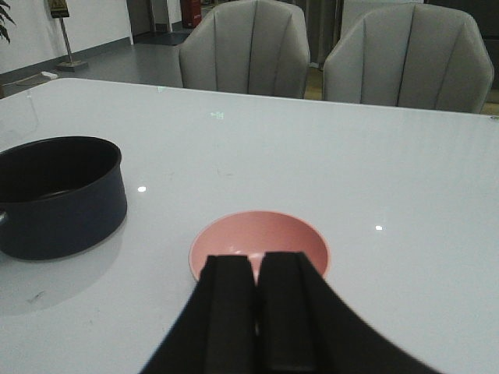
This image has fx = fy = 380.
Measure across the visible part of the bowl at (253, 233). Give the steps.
Physical size: about 13.1 cm
Edge pixels: (192, 245), (327, 245)
Size in pixels = 327 - 192 = 135 px
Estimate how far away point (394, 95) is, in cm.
125.5
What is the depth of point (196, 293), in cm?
9.2
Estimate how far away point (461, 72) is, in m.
1.102
